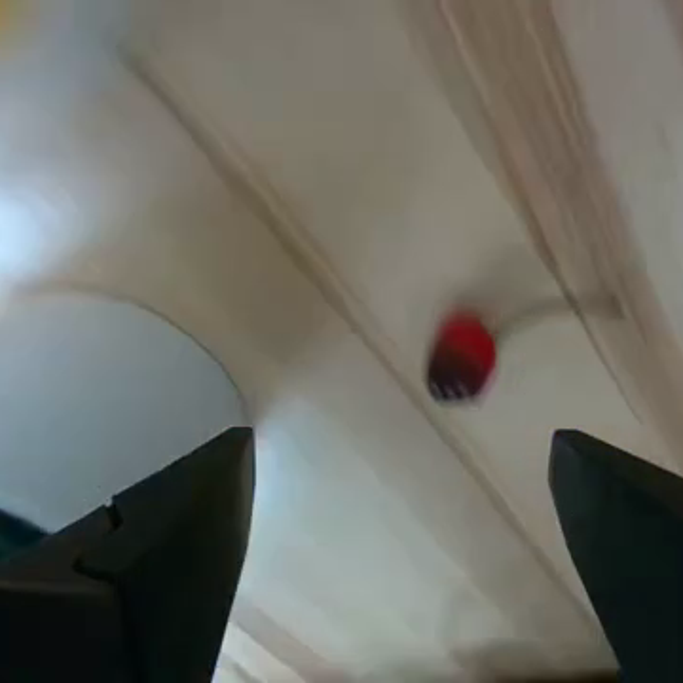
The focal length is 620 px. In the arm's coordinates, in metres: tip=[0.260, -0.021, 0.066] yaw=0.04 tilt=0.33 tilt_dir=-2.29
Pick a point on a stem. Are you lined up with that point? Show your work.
Stem: pixel (461, 355)
Spot straight below the gripper: (450, 257)
Offset right in the image ≈ 0.006 m
Offset up in the image ≈ -0.026 m
Image right, in the arm's axes = (cos(yaw), sin(yaw)) = (cos(0.04), sin(0.04)) = (0.999, 0.040)
Image up, in the arm's axes = (-sin(yaw), cos(yaw)) = (-0.040, 0.999)
Move = offset right × image right + offset up × image up = 0.006 × (0.999, 0.040) + (-0.026) × (-0.040, 0.999) = (0.007, -0.026) m
New position = tip + move = (0.260, -0.021) + (0.007, -0.026) = (0.267, -0.047) m
Distance to move = √(0.007² + (-0.026)²) = 0.027 m
Lined up (within 0.02 m)? 0.027 ≥ 0.02, so no
